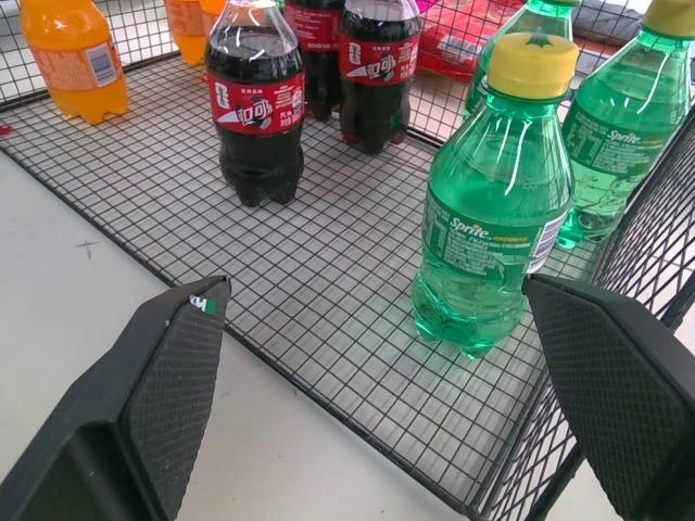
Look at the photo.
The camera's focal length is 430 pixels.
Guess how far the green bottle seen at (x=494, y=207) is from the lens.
Approximately 6.7 in.
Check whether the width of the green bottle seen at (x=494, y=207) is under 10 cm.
Yes.
